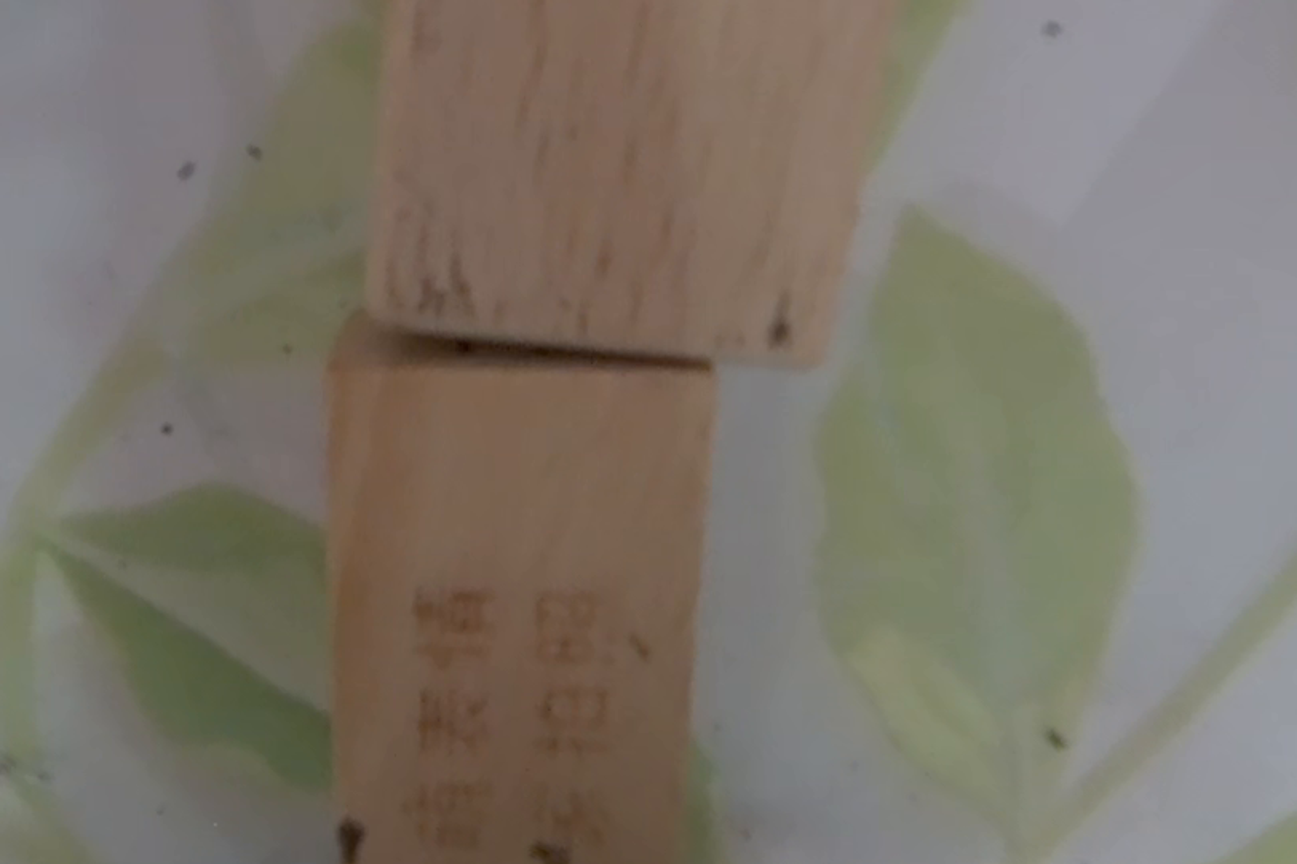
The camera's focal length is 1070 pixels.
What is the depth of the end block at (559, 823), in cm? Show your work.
Physical span ≈ 2.4 cm
Edge pixels: (342, 808), (685, 833)
Span in the image = √((685 − 342)² + (833 − 808)²) = 344 px
Depth = focal length × physical span / span in the image = 1070 × 2.4 / 344 = 7.5 cm
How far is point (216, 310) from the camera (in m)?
0.080
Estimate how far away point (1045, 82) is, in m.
0.077
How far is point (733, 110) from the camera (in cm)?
6.2
